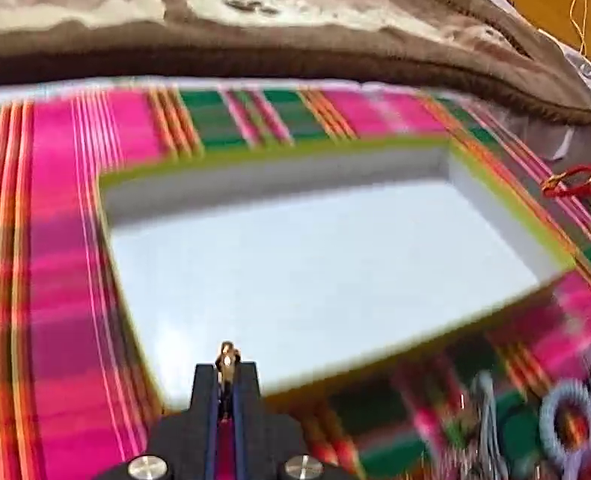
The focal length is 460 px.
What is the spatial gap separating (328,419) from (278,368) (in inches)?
1.32

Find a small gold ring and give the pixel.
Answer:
(227, 354)

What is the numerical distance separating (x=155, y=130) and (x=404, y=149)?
19.2 centimetres

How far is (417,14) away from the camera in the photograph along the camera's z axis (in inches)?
46.51

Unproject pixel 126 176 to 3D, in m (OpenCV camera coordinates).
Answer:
(-0.095, -0.037, 0.248)

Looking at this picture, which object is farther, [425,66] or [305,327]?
[425,66]

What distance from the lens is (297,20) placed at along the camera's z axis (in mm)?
862

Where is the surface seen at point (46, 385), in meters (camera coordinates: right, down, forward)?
(-0.107, 0.064, 0.172)

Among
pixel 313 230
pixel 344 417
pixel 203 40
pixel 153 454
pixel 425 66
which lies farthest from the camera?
pixel 425 66

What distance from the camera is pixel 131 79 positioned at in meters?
0.489

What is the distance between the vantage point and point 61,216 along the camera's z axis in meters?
0.249

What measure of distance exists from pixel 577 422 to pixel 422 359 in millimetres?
113

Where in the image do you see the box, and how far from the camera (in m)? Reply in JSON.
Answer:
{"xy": [325, 268], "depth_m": 0.264}

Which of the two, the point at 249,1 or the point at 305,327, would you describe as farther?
the point at 249,1

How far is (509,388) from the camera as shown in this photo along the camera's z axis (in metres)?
0.232

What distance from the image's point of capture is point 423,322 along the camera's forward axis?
9.86 inches

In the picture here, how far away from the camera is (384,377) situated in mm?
221

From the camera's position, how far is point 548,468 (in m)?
0.184

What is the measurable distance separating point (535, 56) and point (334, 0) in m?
0.543
